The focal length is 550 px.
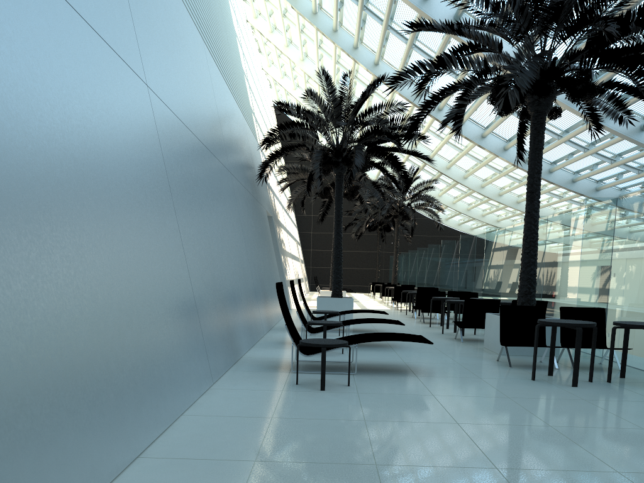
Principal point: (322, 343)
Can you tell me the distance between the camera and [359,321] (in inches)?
389

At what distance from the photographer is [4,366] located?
2460 millimetres

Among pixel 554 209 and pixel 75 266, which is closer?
pixel 75 266

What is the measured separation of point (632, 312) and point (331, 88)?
909 centimetres

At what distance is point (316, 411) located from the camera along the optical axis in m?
5.12

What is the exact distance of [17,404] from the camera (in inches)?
98.8

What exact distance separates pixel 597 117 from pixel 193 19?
7843mm

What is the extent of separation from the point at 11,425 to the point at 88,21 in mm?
3572

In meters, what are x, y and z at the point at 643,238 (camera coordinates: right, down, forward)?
(4.78, -1.56, 8.17)

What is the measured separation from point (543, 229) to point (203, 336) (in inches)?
339

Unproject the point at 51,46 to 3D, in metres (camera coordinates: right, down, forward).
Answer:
(-1.78, -1.96, 3.61)

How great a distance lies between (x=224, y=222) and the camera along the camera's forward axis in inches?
355

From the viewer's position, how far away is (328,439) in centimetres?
427

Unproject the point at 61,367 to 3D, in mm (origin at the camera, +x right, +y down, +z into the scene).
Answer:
(-1404, 130, 2954)

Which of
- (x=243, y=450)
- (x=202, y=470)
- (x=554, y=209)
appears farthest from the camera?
(x=554, y=209)

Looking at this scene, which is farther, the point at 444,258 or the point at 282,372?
the point at 444,258

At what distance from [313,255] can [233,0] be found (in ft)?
67.9

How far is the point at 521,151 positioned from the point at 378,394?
7.89 metres

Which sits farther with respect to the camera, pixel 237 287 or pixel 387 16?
pixel 387 16

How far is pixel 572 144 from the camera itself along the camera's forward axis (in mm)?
17695

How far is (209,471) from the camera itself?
3.51 m

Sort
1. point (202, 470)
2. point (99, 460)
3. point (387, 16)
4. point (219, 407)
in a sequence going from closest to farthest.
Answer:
1. point (99, 460)
2. point (202, 470)
3. point (219, 407)
4. point (387, 16)

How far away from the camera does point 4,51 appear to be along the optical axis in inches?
118
